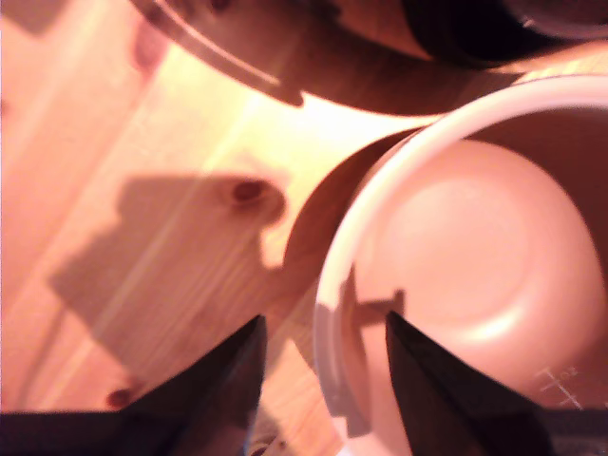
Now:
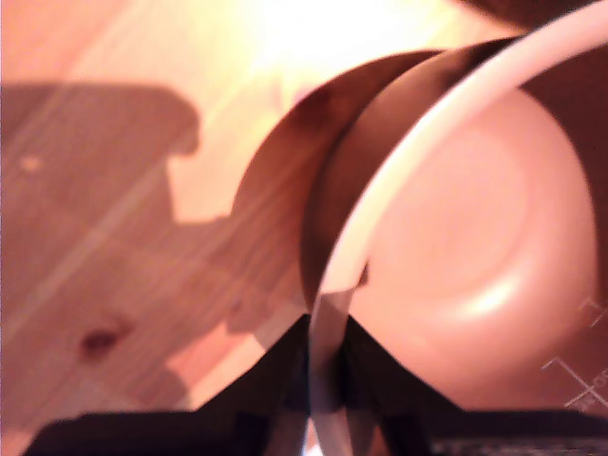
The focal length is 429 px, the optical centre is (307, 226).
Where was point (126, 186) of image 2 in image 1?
[118, 281]
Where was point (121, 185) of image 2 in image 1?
[113, 281]
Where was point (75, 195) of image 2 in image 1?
[83, 292]
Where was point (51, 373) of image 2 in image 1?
hidden
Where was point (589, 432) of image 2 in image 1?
on the gripper
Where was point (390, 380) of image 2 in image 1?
on the gripper
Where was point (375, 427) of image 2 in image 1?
on the gripper
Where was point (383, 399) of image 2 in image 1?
on the gripper
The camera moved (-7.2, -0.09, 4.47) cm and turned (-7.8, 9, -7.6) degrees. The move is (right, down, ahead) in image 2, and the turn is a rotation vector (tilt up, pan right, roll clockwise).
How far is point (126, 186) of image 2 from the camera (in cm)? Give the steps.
Match in image 1: (118, 281)
Lens distortion: small
Corrected for the turn = (118, 281) rotated by (7.8, -9, 7.6) degrees = (30, 192)
Disparity in x = 30 - 126 = -96 px
Pixels from centre = 30 - 307 = -277 px
Depth = (focal length * move right - pixels from centre * move ahead) / disparity = (429 * (-7.2) - (-277) * 4.47) / (-96) = (-3088.8 - (-1238.19)) / (-96) = -1850.61 / (-96) = 19.3 cm
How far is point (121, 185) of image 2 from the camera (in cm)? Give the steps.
Match in image 1: (113, 281)
Lens distortion: small
Corrected for the turn = (113, 281) rotated by (7.8, -9, 7.6) degrees = (24, 192)
Disparity in x = 24 - 121 = -97 px
Pixels from centre = 24 - 307 = -283 px
Depth = (focal length * move right - pixels from centre * move ahead) / disparity = (429 * (-7.2) - (-283) * 4.47) / (-97) = (-3088.8 - (-1265.01)) / (-97) = -1823.79 / (-97) = 18.8 cm
